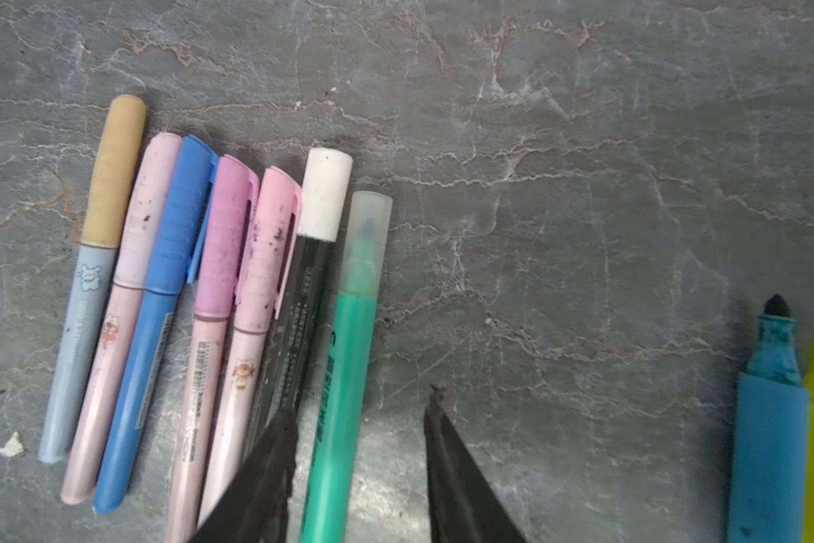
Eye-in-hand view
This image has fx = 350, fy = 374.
### After a 5.8 centimetres push forward along its pointing axis, is the end effector still shy of the teal marker seen at x=349, y=361?
nope

